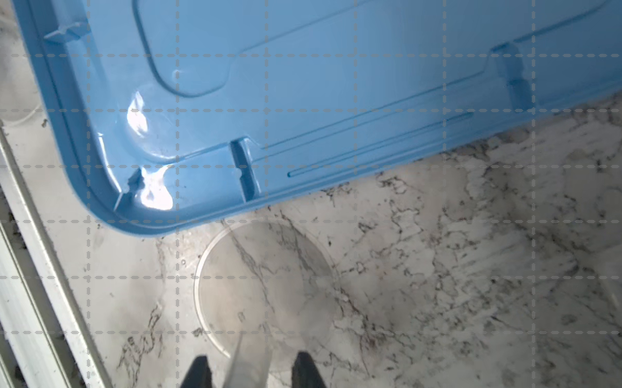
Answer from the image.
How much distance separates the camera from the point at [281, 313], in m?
0.151
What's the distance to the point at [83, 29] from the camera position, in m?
0.132
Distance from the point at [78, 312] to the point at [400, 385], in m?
0.146
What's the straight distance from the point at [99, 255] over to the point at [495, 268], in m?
0.168
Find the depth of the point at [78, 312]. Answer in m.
0.148
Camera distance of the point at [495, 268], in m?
0.153
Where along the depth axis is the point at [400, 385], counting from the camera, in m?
0.156
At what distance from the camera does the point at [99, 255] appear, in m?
0.145
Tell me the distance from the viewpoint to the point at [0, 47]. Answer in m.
0.134
